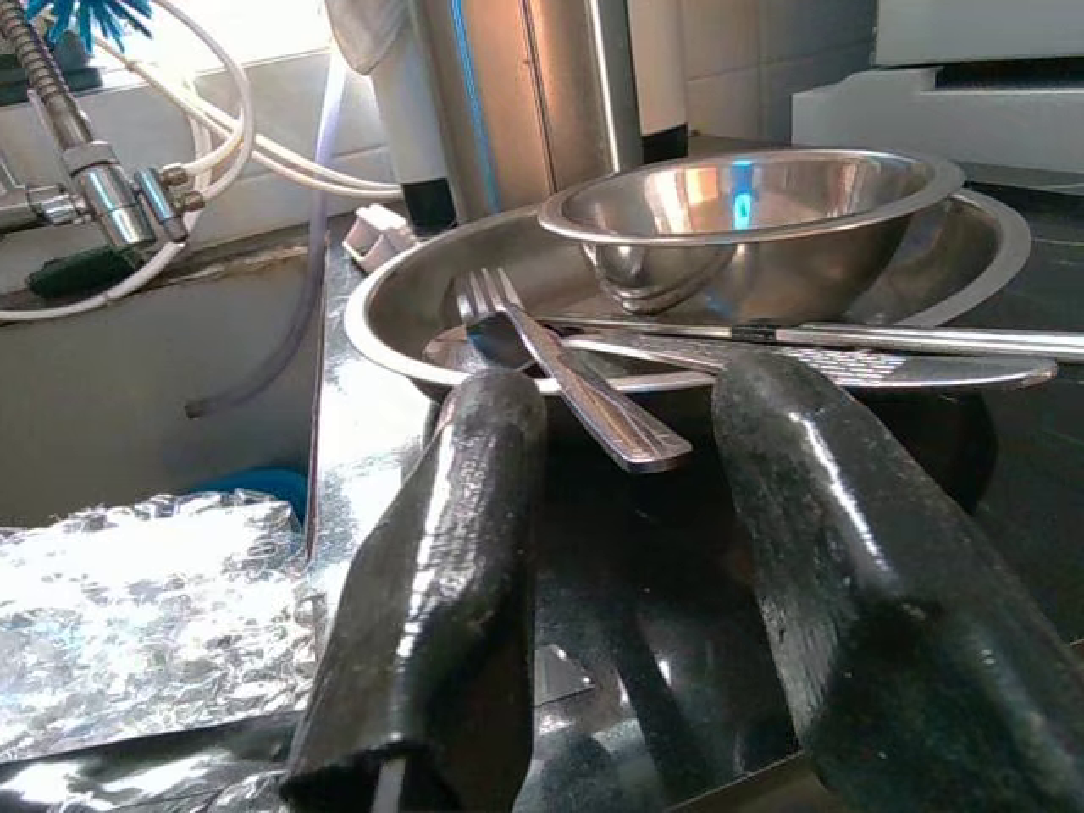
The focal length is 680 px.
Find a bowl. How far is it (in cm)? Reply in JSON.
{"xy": [776, 236], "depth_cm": 15.7}
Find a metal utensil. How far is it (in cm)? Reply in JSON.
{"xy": [641, 444], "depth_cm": 10.2}
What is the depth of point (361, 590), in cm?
6.0
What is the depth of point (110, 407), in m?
0.503
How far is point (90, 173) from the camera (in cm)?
32.4
